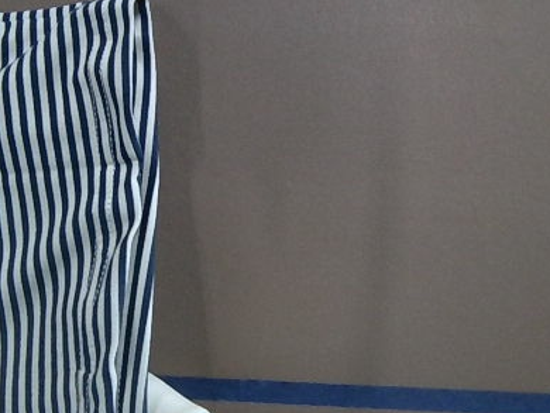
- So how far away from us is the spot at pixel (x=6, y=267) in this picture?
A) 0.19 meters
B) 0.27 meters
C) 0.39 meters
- B
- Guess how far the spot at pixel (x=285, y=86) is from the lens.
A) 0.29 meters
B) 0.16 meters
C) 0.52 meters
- A
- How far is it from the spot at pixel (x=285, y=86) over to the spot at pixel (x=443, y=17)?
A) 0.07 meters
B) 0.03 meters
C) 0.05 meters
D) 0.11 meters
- A
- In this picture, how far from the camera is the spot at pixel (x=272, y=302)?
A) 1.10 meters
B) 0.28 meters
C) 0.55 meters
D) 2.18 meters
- B
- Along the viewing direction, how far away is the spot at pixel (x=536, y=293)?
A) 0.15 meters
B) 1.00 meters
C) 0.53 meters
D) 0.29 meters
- D
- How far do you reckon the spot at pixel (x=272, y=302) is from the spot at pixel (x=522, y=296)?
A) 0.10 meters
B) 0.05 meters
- A
